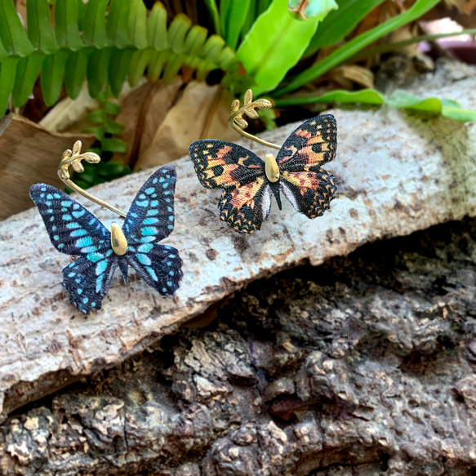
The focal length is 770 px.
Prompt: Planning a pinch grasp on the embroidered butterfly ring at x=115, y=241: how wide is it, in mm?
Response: 38 millimetres

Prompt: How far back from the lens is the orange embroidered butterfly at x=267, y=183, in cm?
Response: 19.0 centimetres

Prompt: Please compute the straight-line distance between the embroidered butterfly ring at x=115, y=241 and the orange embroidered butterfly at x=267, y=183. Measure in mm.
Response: 41 millimetres

